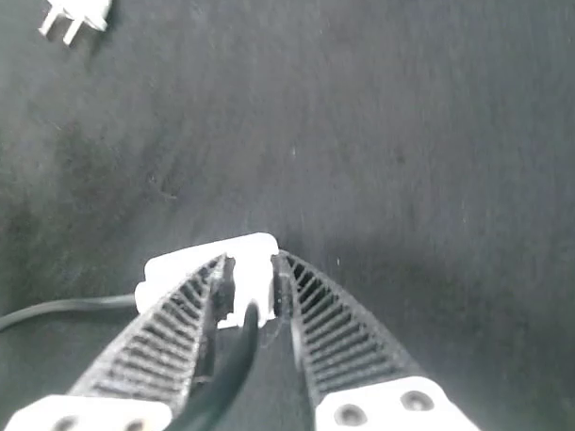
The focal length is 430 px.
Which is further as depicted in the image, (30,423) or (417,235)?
(417,235)

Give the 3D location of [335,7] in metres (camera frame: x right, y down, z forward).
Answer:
(0.019, -0.085, 0.174)

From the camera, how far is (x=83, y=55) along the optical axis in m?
0.19

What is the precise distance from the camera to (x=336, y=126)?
0.17m

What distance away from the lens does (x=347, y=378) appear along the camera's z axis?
0.09m

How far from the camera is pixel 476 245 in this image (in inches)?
6.25

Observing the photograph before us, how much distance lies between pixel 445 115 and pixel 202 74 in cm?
10.0

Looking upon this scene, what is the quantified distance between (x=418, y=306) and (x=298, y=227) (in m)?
0.05

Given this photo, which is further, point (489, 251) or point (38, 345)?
point (38, 345)

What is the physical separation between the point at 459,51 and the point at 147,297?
0.480 feet

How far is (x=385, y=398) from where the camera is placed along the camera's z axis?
78mm

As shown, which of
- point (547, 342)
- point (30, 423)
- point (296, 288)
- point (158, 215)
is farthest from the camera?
point (158, 215)

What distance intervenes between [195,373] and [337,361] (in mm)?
29

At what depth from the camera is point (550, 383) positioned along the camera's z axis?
151 millimetres

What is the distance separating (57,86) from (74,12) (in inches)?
1.28

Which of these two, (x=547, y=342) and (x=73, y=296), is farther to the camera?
(x=73, y=296)

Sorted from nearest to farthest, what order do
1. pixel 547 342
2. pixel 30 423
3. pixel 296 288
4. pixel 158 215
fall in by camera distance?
pixel 30 423, pixel 296 288, pixel 547 342, pixel 158 215

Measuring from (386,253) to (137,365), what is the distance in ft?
0.34

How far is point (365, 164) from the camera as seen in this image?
167mm

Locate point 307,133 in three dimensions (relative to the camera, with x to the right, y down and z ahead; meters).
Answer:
(0.008, -0.033, 0.171)

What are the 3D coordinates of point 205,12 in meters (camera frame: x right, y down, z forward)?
(-0.035, -0.087, 0.182)

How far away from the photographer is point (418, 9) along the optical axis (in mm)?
170

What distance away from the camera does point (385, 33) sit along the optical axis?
17.1 cm
